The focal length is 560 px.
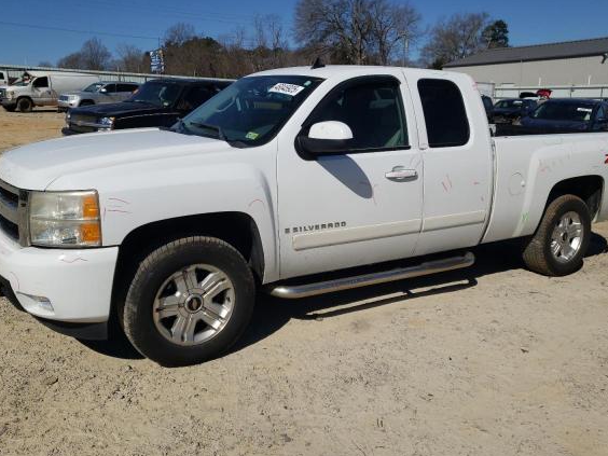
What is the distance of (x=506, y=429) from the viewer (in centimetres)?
304

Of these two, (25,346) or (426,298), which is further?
(426,298)

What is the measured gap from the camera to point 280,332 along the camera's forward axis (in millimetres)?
4106

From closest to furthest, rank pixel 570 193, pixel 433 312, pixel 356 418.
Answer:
pixel 356 418 < pixel 433 312 < pixel 570 193

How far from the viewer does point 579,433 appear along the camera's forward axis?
9.89ft

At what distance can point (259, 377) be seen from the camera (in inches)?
137

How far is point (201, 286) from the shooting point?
3.49m

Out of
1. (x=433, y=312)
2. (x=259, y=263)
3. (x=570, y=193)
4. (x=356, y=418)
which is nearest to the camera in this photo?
(x=356, y=418)

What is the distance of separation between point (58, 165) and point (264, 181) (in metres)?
1.21

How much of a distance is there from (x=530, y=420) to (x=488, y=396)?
0.94ft

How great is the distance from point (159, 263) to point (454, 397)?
6.25ft

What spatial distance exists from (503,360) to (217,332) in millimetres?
1913

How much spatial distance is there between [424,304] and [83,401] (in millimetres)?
2697

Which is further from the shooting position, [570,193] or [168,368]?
[570,193]

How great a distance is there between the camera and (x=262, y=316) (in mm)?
4406

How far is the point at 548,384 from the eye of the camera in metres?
3.50

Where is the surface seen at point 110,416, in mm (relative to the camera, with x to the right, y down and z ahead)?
(-1050, 1023, 3068)

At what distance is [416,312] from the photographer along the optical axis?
4.50m

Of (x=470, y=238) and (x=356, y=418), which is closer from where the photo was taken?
(x=356, y=418)

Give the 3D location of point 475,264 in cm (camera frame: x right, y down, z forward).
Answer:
(177, 38, 580)

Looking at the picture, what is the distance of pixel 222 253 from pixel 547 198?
3130 millimetres

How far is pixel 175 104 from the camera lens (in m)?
10.9

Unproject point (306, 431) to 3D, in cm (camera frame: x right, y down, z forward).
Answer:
(1, 108, 298)
